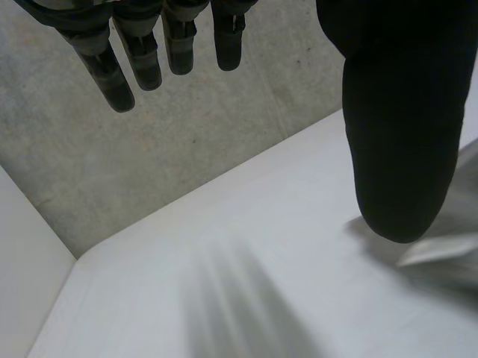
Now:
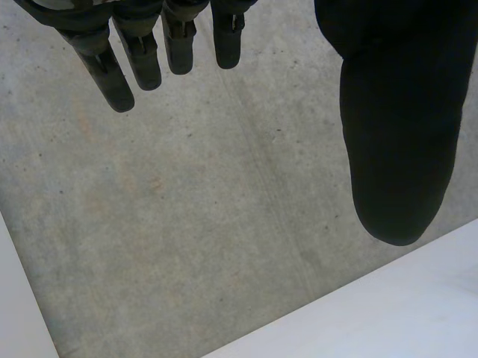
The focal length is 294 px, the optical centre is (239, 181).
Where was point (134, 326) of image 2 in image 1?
[106, 172]
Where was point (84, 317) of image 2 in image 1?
[50, 167]
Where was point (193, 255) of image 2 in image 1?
[158, 95]
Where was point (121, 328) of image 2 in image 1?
[93, 176]
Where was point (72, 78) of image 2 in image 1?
out of view
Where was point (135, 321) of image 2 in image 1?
[107, 167]
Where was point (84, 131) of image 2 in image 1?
out of view
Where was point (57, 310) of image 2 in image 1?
[17, 161]
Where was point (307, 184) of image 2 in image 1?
[277, 11]
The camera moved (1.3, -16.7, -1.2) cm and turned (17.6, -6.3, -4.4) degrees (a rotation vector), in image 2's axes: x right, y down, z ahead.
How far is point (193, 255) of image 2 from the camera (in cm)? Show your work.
Same point in image 1: (158, 95)
Lens distortion: small
Corrected for the turn = (158, 95) rotated by (-17.6, 6.3, 4.4) degrees = (198, 184)
Disparity in y = 184 - 255 = -71 px
Pixels from centre = 184 - 181 = 3 px
Depth = (focal length * move down - pixels from centre * move ahead) / disparity = (294 * (-16.7) - 3 * (-1.2)) / (-71) = (-4909.8 - (-3.6)) / (-71) = -4906.2 / (-71) = 69.1 cm
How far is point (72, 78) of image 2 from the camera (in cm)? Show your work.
Same point in image 1: out of view, so can't triangulate
Depth by eye ≈ 65.7 cm
